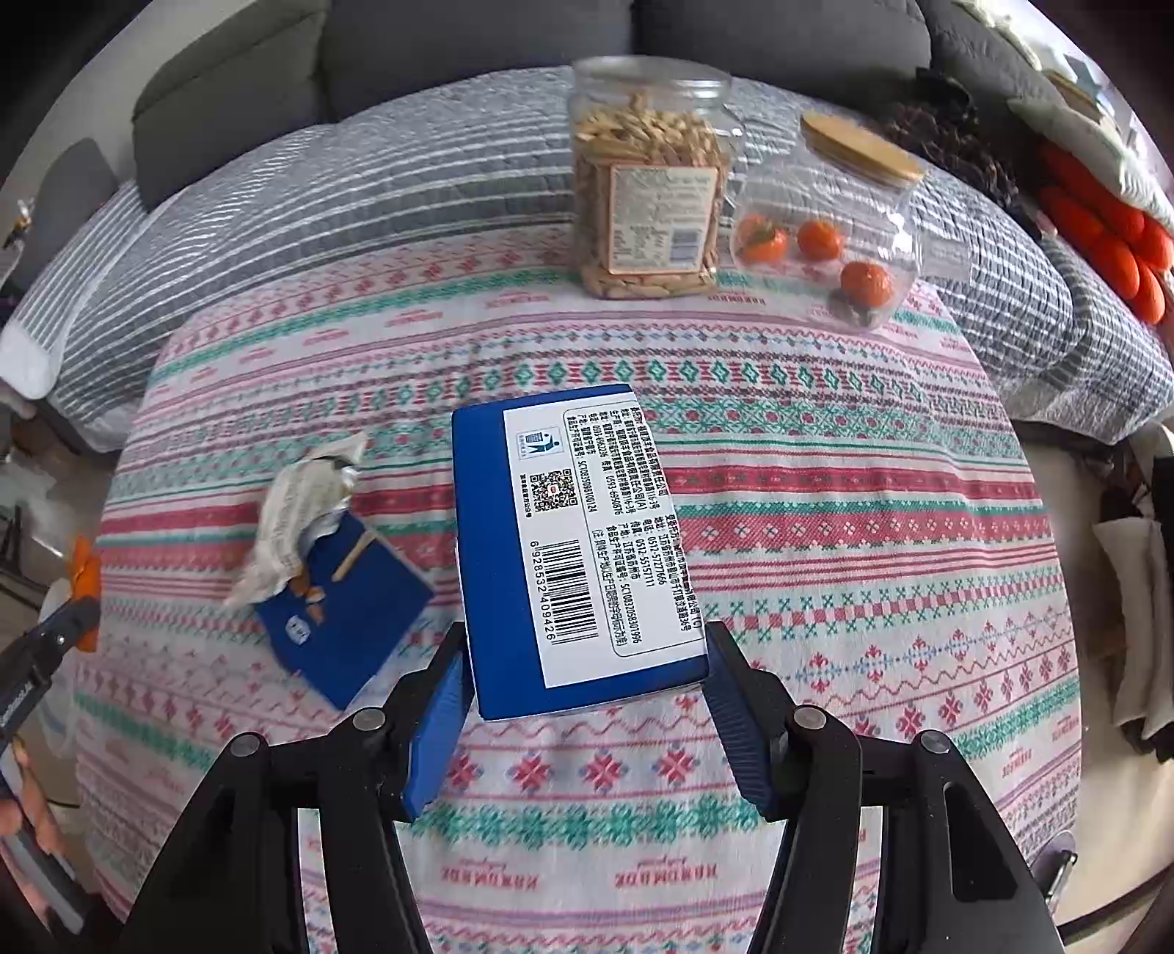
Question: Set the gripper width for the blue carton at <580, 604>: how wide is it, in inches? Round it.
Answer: 2 in

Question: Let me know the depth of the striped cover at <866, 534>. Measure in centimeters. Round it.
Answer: 19 cm

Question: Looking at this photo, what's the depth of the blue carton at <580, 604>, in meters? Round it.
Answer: 0.10 m

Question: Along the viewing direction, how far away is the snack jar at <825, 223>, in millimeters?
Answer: 221 mm

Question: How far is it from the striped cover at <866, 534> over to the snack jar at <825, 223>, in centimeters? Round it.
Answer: 20 cm

